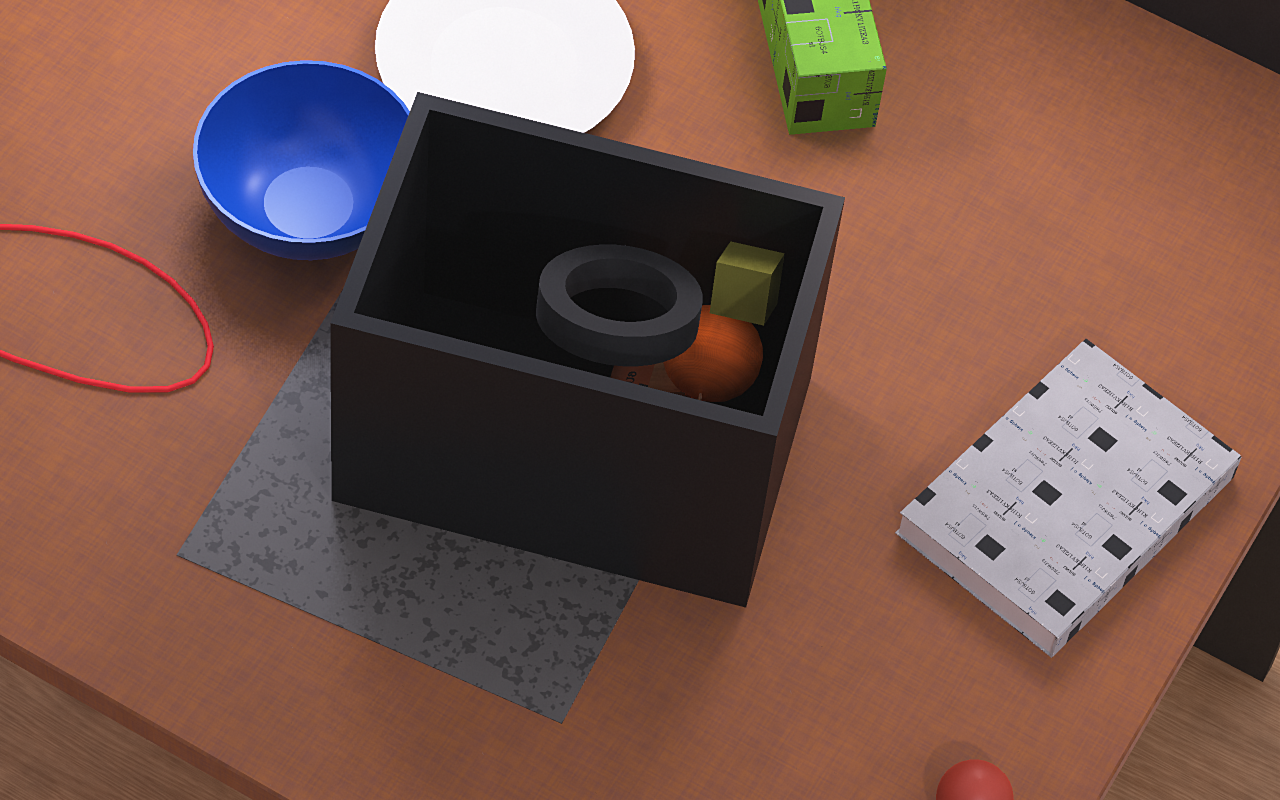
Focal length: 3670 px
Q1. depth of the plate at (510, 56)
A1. The plate at (510, 56) sits about 2.80 m away.

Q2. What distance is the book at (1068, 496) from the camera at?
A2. Roughly 2.58 m.

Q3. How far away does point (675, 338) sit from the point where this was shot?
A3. I'd say 2.44 m.

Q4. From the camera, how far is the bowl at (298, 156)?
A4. I'd estimate 2.73 m.

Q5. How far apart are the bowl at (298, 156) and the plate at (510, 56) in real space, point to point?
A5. Around 0.19 m.

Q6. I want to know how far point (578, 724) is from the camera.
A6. Roughly 2.49 m from the viewpoint.

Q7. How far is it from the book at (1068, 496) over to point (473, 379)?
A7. Around 0.46 m, point to point.

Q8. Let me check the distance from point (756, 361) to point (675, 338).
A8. Just about 0.08 m.

